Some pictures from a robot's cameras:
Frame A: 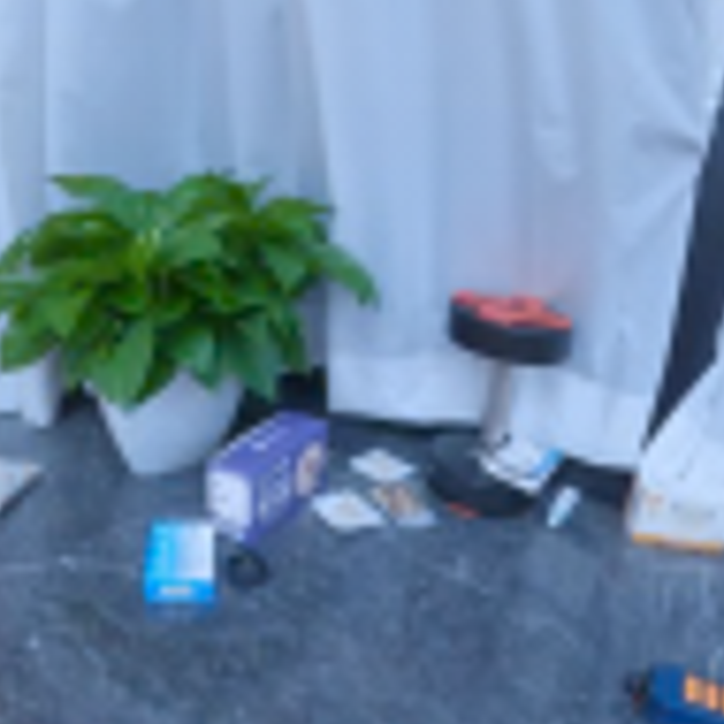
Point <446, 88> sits 0.77m from the camera.
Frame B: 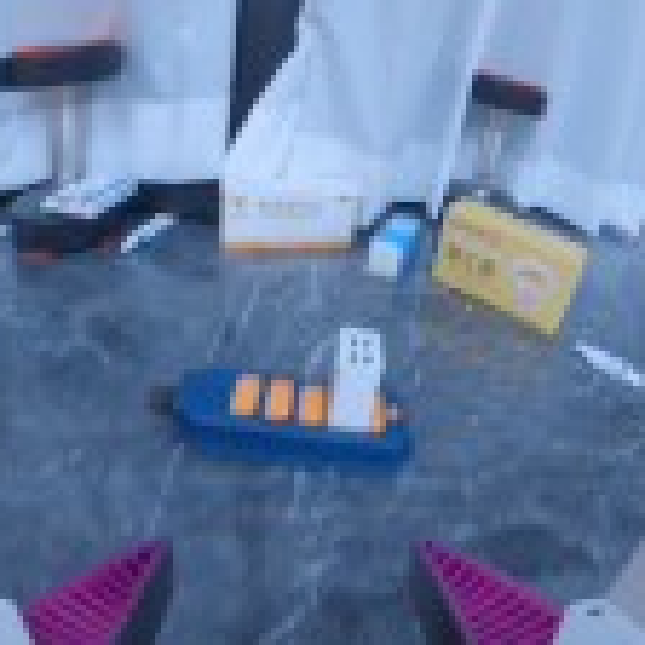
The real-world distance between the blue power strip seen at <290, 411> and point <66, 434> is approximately 0.17m.
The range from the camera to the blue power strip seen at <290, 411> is 0.35m.
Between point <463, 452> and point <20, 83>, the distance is 0.59m.
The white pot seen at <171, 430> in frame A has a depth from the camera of 0.85m.
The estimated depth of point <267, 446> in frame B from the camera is 0.34m.
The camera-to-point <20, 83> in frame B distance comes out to 0.45m.
